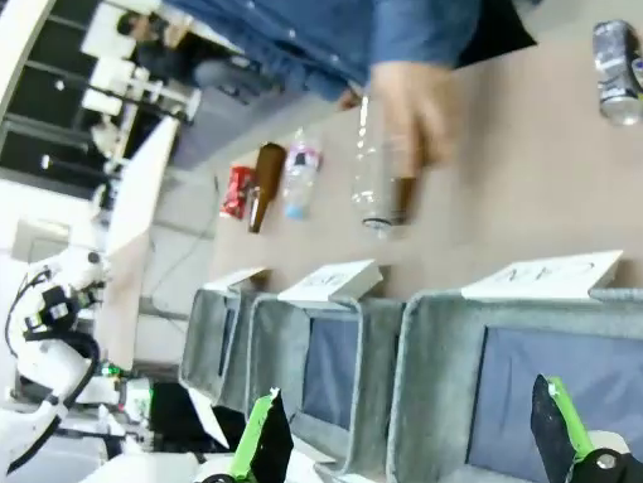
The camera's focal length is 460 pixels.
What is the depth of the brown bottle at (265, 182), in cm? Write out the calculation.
True span ≈ 19.3 cm
Edges: (254, 232), (274, 144)
Span in the image = √((274 − 254)² + (232 − 144)²) = 90 px
Depth = focal length × true span / span in the image = 460 × 19.3 / 90 = 98.6 cm
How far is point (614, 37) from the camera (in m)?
0.396
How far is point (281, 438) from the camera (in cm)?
13.8
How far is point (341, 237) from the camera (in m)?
0.749
